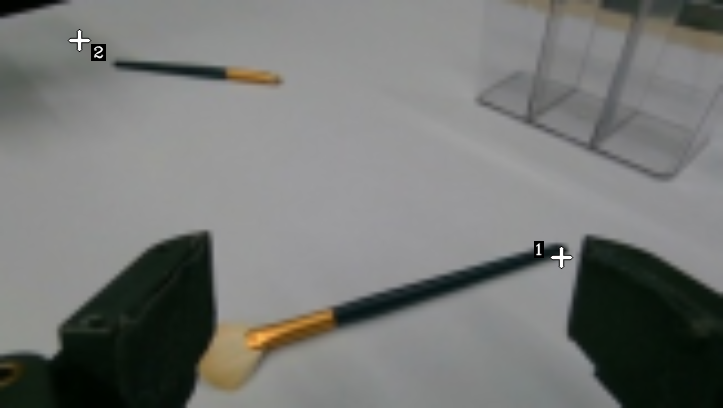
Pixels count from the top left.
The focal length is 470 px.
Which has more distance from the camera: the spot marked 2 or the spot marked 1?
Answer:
spot marked 2
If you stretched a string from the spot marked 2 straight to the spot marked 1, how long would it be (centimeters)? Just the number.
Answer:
46.1
